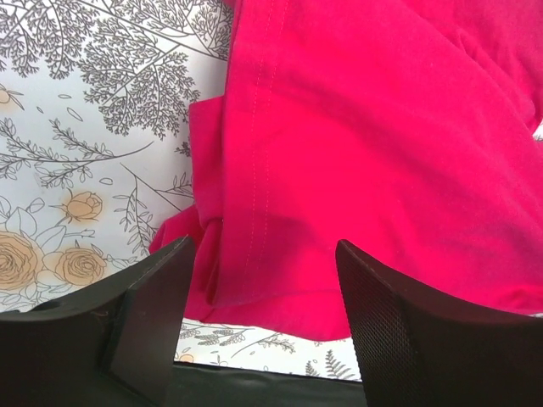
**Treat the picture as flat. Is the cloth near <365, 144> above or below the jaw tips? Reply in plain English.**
In the picture, the cloth near <365, 144> is above the jaw tips.

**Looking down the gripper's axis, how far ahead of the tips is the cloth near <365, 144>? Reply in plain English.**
The approach depth from the fingertips to the cloth near <365, 144> is about 6.0 centimetres.

